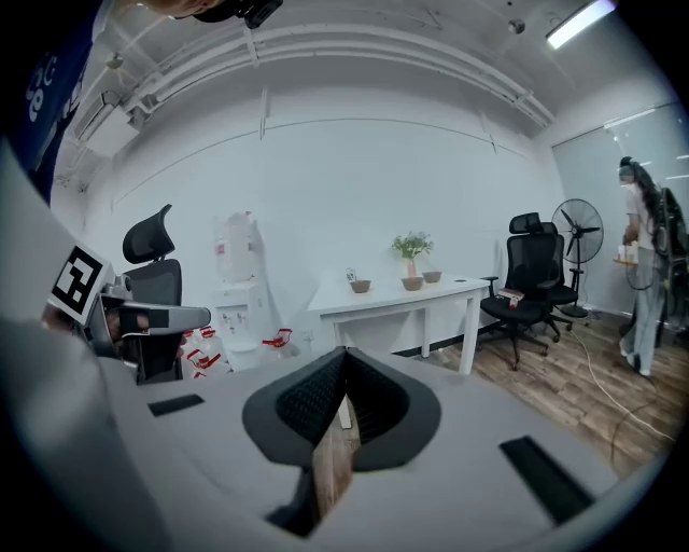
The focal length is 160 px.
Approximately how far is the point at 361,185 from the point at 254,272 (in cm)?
104.3

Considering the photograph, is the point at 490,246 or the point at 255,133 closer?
the point at 255,133

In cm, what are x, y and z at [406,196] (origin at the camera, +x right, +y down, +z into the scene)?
(47.6, -60.6, 122.6)

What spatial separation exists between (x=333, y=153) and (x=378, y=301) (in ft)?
3.970

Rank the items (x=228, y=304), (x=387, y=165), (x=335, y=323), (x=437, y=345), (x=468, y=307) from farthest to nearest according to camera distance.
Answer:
(x=437, y=345), (x=387, y=165), (x=228, y=304), (x=468, y=307), (x=335, y=323)

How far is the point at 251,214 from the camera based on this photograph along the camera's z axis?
1.132m

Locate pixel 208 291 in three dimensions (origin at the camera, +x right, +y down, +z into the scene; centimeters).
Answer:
(-119.9, 18.0, 113.7)

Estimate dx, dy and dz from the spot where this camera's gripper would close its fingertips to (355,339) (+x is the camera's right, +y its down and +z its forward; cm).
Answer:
(6.9, 50.8, 116.9)

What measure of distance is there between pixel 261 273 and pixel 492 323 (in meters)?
2.309

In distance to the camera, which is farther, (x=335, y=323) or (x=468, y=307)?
(x=468, y=307)

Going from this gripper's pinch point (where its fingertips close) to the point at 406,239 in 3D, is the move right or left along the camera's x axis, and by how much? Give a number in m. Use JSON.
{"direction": "right", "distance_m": 0.412}

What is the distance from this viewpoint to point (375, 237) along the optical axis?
4.030 feet

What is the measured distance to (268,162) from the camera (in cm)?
110.8

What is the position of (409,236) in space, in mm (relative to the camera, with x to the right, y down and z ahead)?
(429, -238, 1086)

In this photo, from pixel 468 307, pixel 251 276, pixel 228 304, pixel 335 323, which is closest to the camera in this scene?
pixel 335 323

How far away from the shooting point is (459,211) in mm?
1279

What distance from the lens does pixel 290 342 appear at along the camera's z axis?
98.2 centimetres

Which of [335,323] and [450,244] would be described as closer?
[335,323]

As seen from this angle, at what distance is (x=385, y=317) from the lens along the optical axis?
4.219ft

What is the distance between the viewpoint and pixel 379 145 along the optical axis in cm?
117.6

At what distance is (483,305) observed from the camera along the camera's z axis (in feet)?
3.820

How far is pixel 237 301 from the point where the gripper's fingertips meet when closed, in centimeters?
103.7

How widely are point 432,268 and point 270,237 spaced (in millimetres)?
1330

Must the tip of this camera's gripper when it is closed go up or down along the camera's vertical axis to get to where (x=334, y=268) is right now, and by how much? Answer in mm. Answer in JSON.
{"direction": "up", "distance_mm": 66}

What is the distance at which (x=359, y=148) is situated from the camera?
1.164m

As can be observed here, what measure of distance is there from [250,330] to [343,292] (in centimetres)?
65.8

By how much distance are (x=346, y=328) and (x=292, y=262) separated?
66.5cm
